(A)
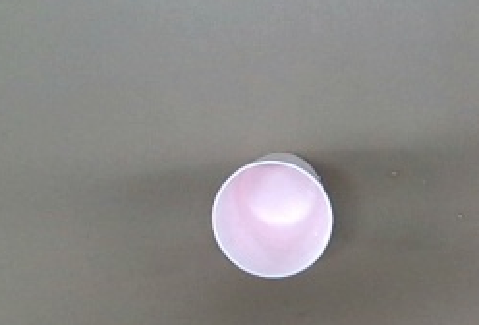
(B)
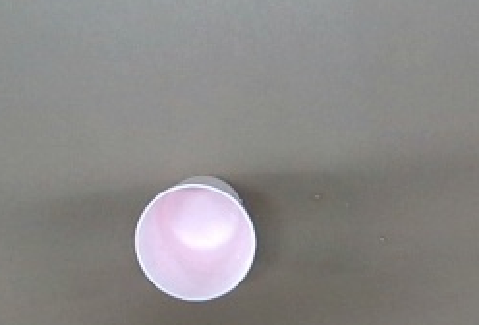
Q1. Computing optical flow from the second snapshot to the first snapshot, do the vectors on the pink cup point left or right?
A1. Right.

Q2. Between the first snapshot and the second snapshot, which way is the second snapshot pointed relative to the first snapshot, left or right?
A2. Right.

